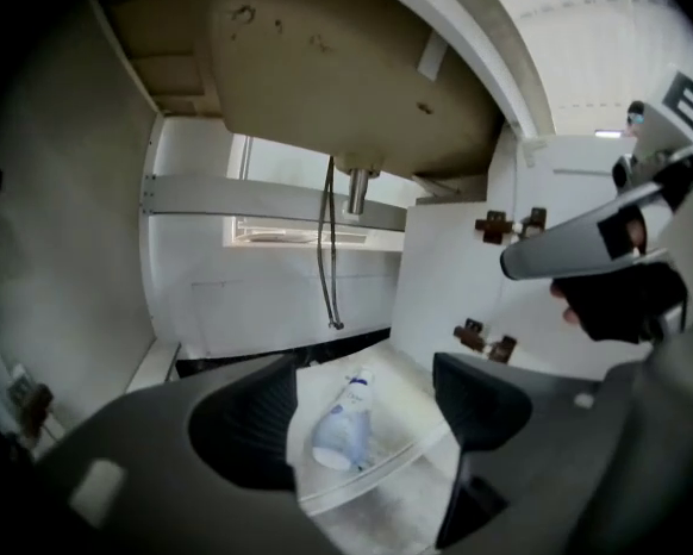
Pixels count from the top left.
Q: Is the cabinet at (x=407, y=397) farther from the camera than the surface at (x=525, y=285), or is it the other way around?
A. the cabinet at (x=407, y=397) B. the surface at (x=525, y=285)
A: A. the cabinet at (x=407, y=397)
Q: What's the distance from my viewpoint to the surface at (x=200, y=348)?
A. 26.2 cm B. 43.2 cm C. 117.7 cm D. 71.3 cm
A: B. 43.2 cm
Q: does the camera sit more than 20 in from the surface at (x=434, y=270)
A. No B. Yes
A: A. No
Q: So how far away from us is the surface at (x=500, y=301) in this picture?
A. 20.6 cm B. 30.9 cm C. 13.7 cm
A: A. 20.6 cm
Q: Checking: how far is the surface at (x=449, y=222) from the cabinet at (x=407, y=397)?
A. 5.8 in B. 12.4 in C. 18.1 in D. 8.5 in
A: B. 12.4 in
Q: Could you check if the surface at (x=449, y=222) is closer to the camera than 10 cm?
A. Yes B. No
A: B. No
